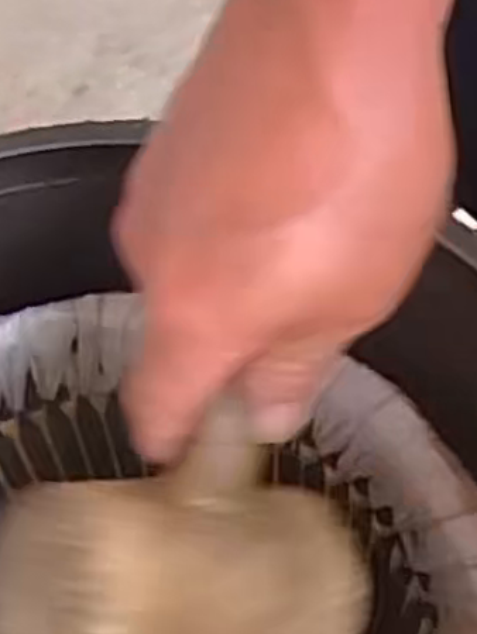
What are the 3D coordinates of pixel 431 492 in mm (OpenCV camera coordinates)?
(71, 65, 374)

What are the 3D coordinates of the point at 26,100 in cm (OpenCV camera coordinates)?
(-22.5, -23.0, 99.2)

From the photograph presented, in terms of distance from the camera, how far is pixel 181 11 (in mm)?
1095

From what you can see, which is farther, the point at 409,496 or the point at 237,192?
the point at 409,496

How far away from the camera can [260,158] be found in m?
0.221

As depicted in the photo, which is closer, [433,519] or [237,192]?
[237,192]

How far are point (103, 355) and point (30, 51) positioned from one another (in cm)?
71.1

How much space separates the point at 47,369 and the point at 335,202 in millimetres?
239

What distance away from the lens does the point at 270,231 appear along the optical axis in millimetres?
221

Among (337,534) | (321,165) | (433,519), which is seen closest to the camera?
(321,165)

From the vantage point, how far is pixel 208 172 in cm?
23.0

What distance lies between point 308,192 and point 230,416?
85mm

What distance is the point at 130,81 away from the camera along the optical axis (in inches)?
40.70

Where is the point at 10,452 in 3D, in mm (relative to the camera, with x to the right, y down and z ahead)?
(-111, 66, 463)

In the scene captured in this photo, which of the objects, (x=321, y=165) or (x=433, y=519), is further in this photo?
(x=433, y=519)

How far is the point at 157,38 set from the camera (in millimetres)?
1082

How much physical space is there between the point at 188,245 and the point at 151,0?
0.953 m

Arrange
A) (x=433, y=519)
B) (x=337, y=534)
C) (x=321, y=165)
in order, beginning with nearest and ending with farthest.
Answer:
(x=321, y=165) → (x=337, y=534) → (x=433, y=519)

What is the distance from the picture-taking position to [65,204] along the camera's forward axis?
0.398 meters

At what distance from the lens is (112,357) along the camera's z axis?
1.439 ft

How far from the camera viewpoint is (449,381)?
383mm

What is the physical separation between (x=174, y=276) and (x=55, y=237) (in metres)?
0.196

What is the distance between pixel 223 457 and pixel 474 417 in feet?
0.436
